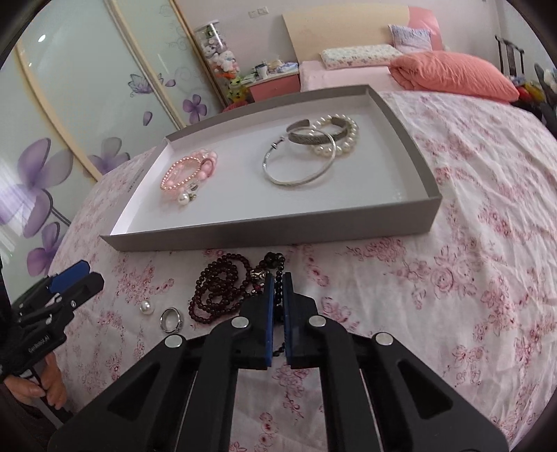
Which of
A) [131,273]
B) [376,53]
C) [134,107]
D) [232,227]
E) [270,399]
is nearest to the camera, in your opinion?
[270,399]

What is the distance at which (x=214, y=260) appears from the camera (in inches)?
6.37

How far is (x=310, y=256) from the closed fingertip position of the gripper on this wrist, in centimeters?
2.8

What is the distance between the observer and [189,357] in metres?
0.061

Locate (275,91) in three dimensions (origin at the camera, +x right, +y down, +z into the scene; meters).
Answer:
(-0.019, -1.144, 1.578)

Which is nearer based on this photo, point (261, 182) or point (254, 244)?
point (254, 244)

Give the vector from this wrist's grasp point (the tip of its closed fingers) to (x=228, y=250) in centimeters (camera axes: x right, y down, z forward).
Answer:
(-3.9, -1.7, 3.3)

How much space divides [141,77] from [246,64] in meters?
1.076

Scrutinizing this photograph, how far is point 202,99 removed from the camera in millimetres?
1627

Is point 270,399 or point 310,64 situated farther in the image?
point 310,64

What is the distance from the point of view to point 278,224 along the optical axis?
0.417 feet

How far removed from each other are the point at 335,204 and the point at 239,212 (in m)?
0.081

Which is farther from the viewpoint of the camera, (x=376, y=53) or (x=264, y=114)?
(x=376, y=53)

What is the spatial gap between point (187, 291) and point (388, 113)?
0.241 metres

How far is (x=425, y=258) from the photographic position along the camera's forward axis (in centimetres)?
11.2

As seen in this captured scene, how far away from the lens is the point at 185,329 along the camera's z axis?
0.132 metres

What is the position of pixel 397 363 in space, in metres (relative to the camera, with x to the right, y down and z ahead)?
(0.039, 0.045, 0.051)

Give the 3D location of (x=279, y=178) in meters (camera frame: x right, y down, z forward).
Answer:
(0.001, -0.043, 0.194)

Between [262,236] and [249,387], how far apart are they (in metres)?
0.097

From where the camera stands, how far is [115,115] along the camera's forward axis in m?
0.831

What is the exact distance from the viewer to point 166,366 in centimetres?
5.1

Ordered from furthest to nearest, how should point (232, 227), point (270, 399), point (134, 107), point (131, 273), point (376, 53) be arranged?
point (376, 53), point (134, 107), point (131, 273), point (232, 227), point (270, 399)

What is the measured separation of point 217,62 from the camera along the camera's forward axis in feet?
4.836

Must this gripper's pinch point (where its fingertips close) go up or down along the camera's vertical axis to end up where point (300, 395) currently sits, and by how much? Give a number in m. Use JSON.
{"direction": "down", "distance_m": 0.055}

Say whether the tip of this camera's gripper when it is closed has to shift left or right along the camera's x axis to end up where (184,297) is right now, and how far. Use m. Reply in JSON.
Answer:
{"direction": "left", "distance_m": 0.074}

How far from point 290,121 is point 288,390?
27.6 cm

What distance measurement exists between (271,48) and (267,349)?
221.9 centimetres
